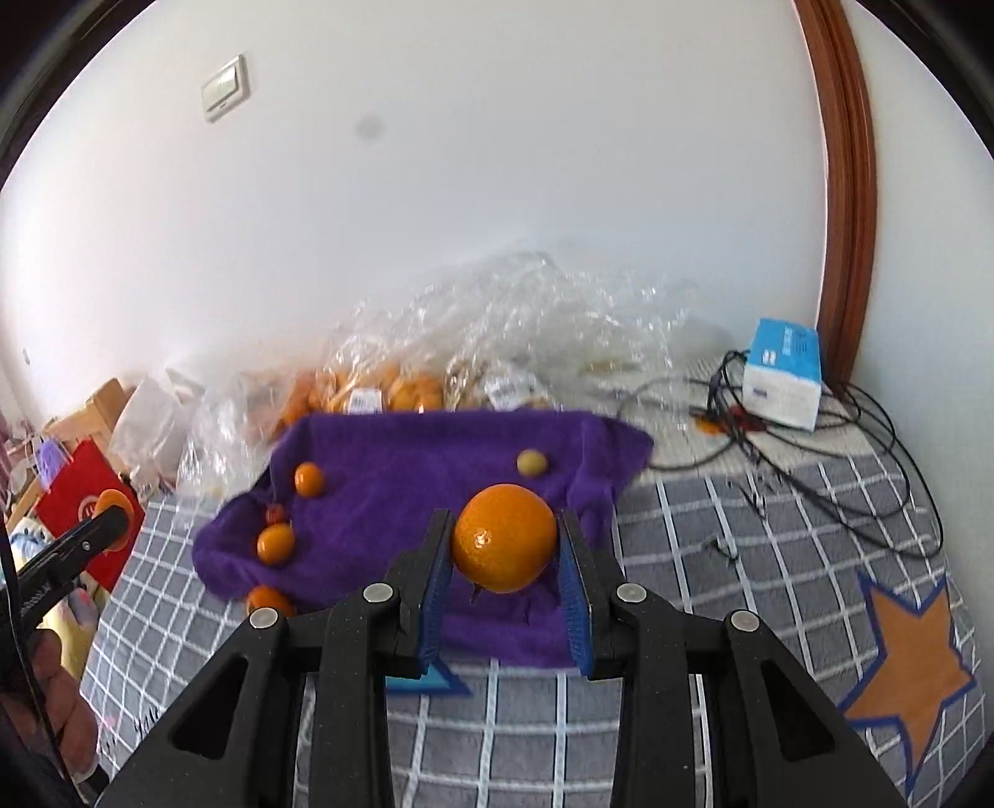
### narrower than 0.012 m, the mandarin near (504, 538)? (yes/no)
no

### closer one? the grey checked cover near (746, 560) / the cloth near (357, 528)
grey checked cover

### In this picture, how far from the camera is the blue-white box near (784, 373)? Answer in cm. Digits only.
29.8

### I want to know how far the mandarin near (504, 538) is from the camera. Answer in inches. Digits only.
4.0

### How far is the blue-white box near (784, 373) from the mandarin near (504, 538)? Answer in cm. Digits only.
34.5

